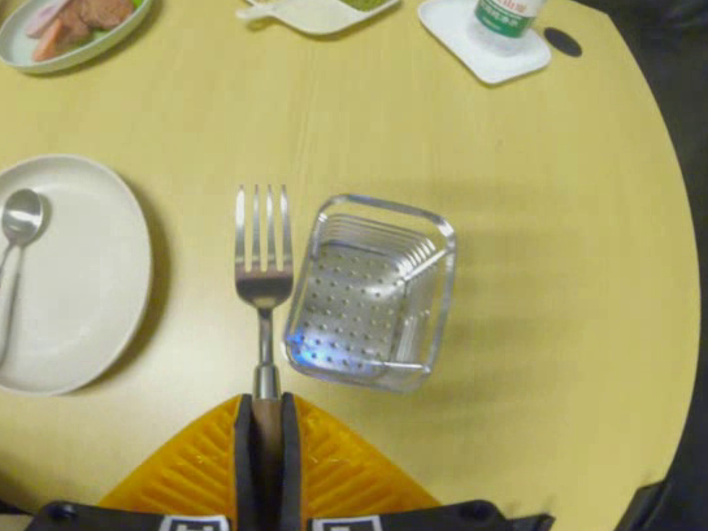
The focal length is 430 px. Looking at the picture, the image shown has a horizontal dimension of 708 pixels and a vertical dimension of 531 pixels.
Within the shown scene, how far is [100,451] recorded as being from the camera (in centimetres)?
26.5

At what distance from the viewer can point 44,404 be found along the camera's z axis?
264mm

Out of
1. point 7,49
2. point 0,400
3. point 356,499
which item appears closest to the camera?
point 356,499

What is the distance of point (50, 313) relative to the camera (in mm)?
280

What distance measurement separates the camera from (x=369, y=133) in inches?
13.86

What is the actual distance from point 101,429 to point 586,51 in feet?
2.277

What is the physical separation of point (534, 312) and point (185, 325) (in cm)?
28.0

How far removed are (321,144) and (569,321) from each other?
10.90 inches

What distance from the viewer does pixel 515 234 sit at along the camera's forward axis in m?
0.345

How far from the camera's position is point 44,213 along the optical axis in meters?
0.294

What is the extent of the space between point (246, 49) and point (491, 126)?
255mm

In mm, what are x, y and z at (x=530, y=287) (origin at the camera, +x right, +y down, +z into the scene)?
(150, 23, 338)

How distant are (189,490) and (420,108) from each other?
376mm

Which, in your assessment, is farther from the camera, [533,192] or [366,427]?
[533,192]

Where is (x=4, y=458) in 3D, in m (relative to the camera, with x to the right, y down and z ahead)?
(-0.297, 0.212, 0.245)

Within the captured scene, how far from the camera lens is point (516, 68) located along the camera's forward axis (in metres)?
0.385

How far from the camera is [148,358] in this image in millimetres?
287

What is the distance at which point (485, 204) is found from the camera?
1.141 feet

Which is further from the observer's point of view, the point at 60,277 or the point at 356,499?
the point at 60,277

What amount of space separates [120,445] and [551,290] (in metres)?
0.380

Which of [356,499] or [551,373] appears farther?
[551,373]

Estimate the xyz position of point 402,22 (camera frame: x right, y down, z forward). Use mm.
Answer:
(66, -299, 393)

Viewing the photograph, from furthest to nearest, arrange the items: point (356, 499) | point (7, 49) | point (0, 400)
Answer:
1. point (7, 49)
2. point (0, 400)
3. point (356, 499)
